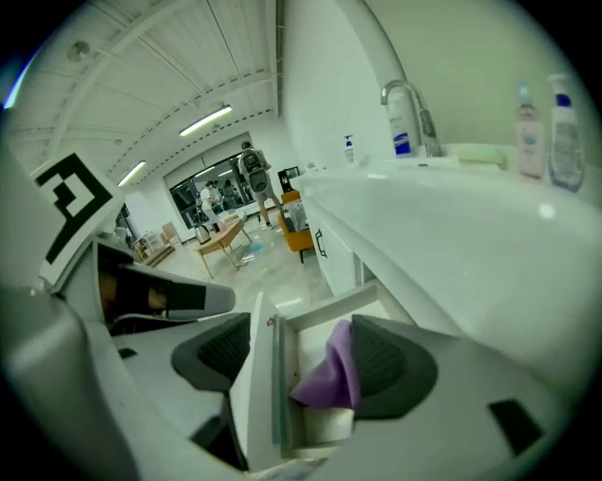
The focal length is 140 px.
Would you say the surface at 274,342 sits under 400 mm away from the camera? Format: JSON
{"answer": true}
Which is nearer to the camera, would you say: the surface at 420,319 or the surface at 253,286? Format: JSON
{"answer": "surface at 420,319"}
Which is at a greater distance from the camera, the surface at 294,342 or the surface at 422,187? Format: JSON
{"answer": "surface at 294,342"}
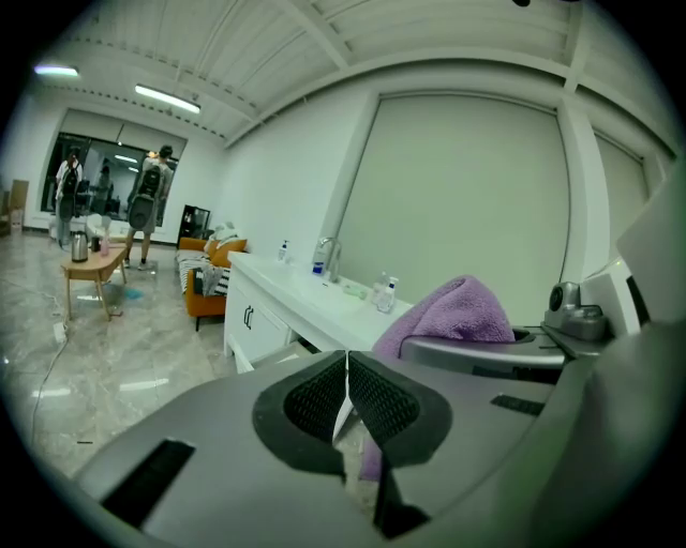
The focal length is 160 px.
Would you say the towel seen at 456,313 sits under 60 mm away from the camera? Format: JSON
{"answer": false}
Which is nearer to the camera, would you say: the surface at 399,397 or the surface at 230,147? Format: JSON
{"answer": "surface at 399,397"}
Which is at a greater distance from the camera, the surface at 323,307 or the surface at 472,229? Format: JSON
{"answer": "surface at 472,229"}
